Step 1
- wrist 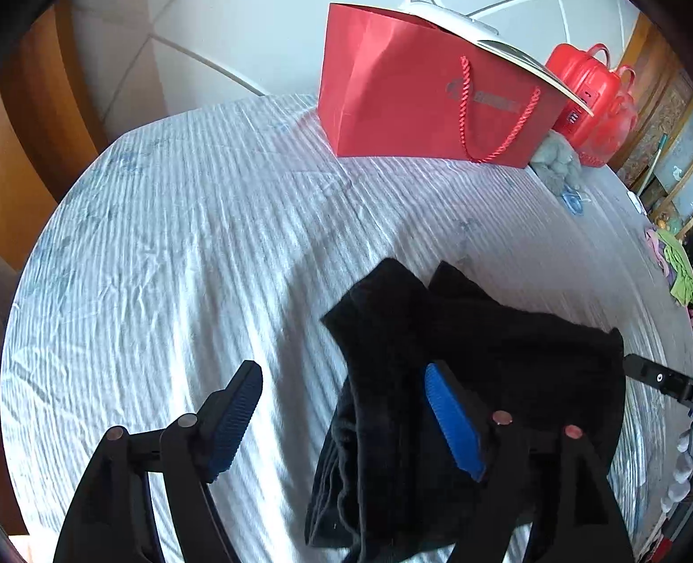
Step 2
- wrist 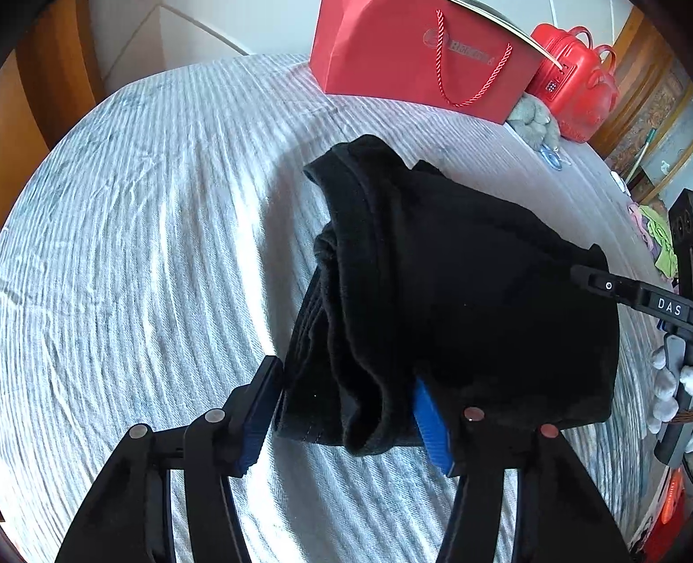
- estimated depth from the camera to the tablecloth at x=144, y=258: 139 mm
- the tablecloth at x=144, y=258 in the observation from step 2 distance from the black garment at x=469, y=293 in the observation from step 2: 191 mm
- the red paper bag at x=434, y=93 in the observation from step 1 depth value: 199 mm
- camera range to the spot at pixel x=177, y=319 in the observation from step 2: 130 mm
